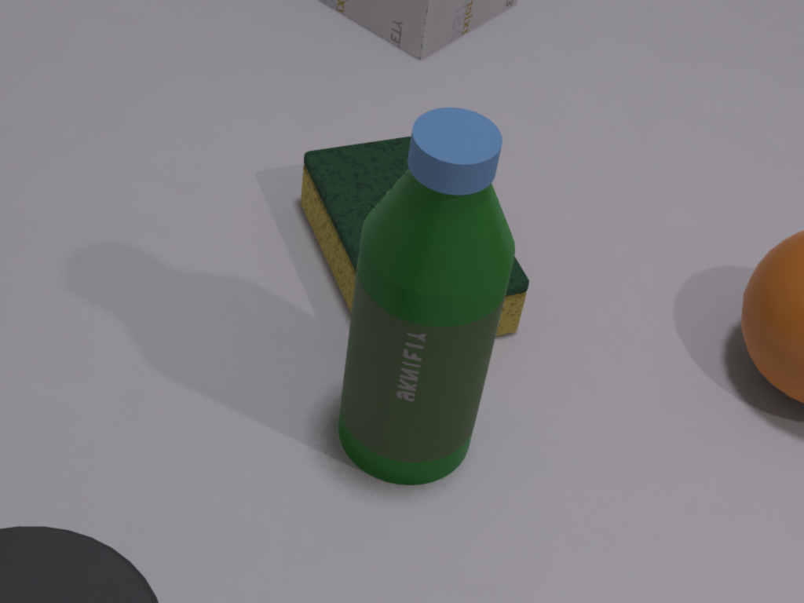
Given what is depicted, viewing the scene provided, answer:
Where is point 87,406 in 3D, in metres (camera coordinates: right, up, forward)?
(-0.128, -0.043, 0.524)

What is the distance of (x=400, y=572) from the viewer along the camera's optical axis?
485mm

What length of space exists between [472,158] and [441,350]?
7.7cm

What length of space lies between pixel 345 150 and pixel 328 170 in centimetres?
1.7

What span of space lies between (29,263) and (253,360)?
115mm

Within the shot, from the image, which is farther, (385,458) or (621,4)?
(621,4)

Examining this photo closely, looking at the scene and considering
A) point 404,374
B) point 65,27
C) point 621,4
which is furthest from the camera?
point 621,4

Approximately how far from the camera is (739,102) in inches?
28.62

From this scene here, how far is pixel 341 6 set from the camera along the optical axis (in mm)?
741

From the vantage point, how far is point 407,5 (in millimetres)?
705

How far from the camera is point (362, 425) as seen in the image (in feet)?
1.640

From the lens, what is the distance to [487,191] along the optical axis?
1.422 ft

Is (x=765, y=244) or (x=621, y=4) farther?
(x=621, y=4)

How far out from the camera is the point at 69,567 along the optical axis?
0.352 m

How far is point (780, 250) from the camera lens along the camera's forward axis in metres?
0.549

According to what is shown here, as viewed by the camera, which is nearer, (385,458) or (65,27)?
(385,458)

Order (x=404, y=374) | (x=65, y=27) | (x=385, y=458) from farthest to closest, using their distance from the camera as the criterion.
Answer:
1. (x=65, y=27)
2. (x=385, y=458)
3. (x=404, y=374)

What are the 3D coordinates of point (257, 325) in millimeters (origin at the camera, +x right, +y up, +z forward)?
(-64, -11, 566)

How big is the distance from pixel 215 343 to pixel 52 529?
202 mm

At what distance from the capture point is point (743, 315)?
21.93 inches

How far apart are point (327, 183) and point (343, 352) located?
0.082 metres

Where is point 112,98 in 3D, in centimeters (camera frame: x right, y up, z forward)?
(-15.0, 10.5, 66.6)

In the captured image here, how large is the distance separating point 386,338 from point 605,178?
24.6cm
